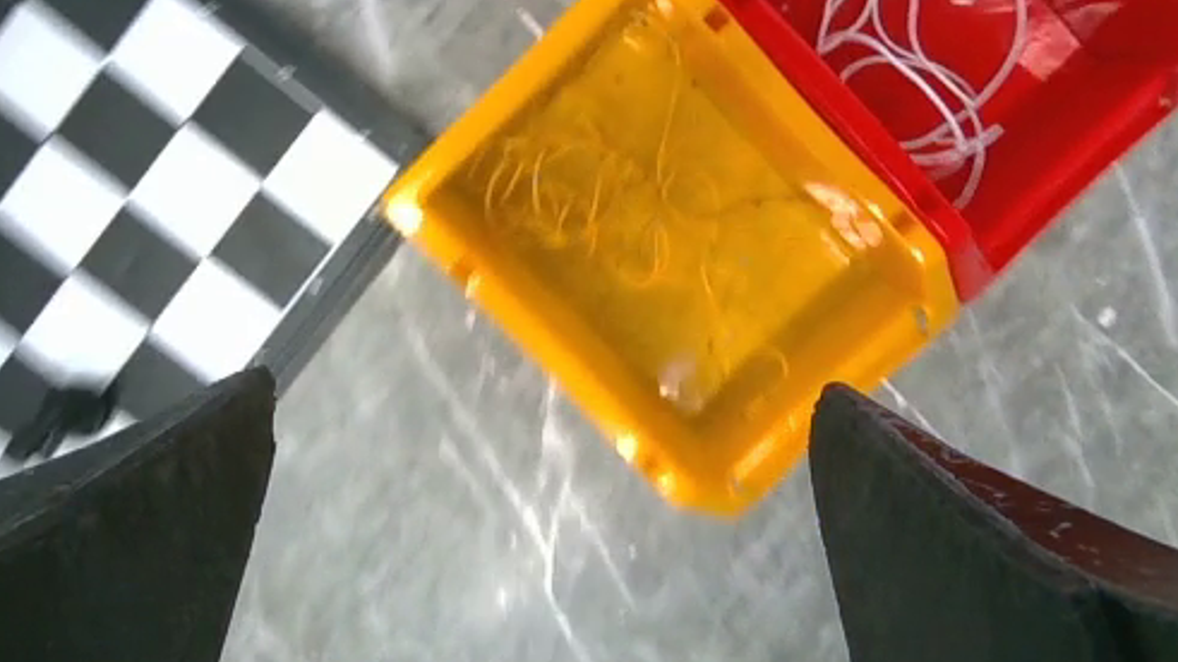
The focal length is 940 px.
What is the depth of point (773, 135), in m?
0.33
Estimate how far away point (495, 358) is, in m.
0.38
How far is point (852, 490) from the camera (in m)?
0.12
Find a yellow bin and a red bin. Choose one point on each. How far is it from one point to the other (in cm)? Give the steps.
Yellow bin: at (641, 202), depth ≈ 37.3 cm
Red bin: at (1090, 41), depth ≈ 36.4 cm
Difference in the image plane ≈ 18.6 cm
Depth difference = 37.3 - 36.4 = 0.9 cm
Straight-line distance = √(difference in the image plane² + depth difference²) = √(18.6² + 0.9²) = 18.6 cm
